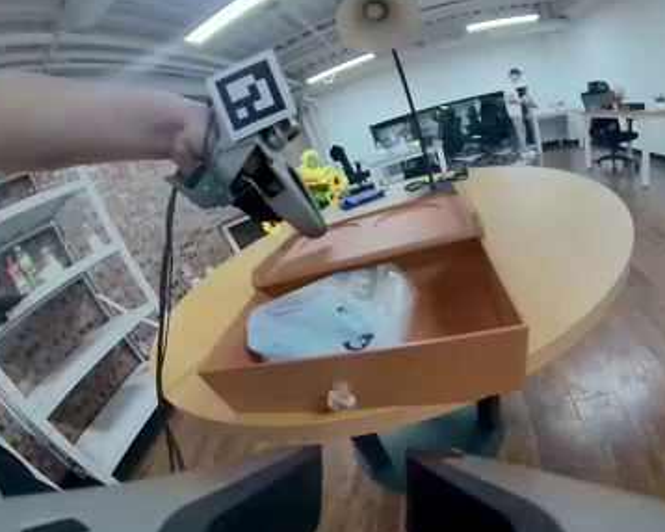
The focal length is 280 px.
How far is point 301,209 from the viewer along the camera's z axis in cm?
29.9

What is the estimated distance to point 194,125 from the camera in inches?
10.50

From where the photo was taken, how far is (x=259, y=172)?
0.286 metres

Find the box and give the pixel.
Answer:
(379, 358)

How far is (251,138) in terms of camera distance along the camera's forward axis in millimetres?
256

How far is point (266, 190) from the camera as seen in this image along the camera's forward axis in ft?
0.955

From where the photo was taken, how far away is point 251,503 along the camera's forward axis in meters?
0.058

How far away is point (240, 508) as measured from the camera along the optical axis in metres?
0.055

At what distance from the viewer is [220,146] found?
26.2 centimetres
